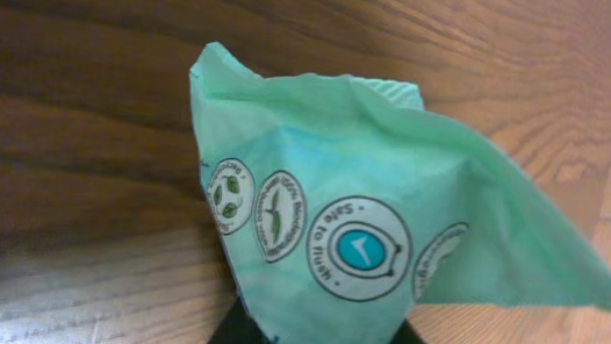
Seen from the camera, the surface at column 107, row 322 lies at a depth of 104 millimetres.
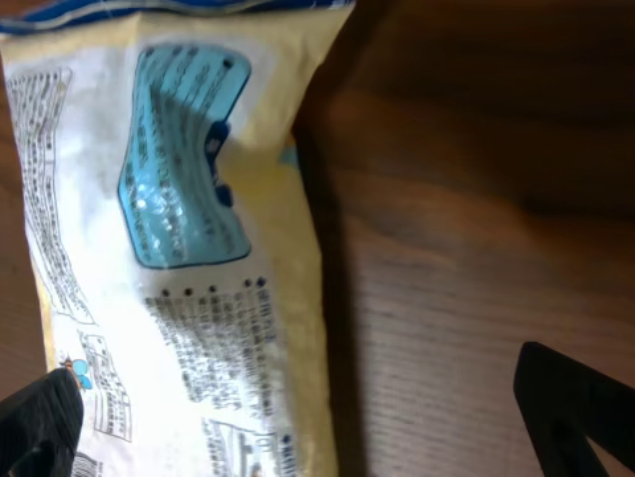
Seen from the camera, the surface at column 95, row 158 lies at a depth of 110 millimetres.
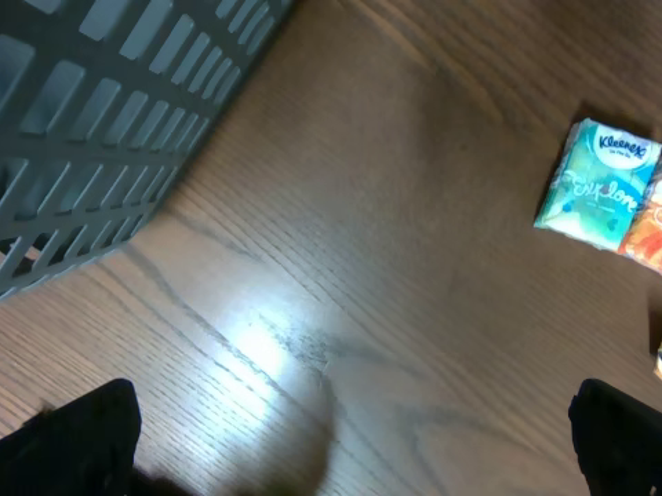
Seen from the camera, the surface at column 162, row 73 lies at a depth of 206 millimetres.
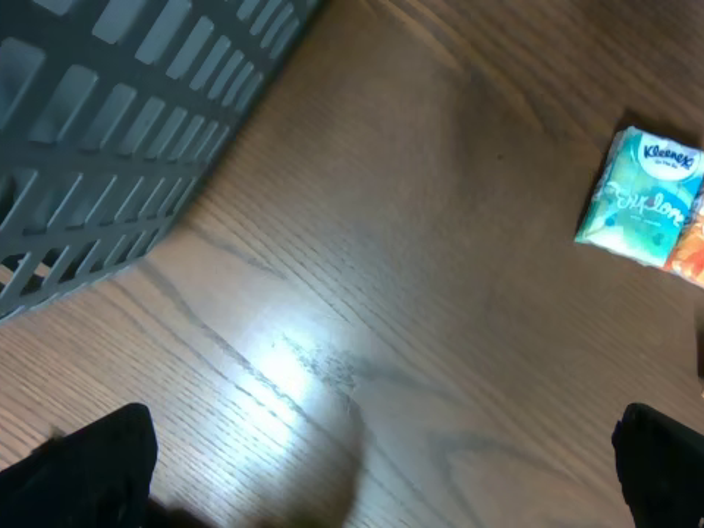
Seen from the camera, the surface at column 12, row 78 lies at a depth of 129 millimetres.
